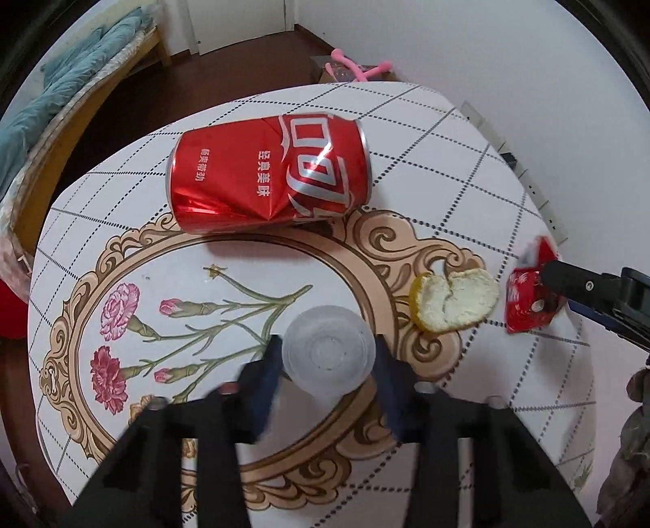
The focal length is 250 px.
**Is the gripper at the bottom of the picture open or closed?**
The gripper is open.

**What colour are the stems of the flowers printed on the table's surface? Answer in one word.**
Green

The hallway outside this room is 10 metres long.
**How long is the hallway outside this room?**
The hallway is 10 metres long.

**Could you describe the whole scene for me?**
A round table with a white, flower-and-scroll patterned surface holds a red can lying on its side, a yellow and cream piece of food, a small red packet and a small translucent round object. Dark gripper fingers reach in from the bottom, and another dark mechanical part appears at the right. Behind the table are a bed with blue bedding, a dark brown floor and a white wall.

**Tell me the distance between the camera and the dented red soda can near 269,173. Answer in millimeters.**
Around 111 mm

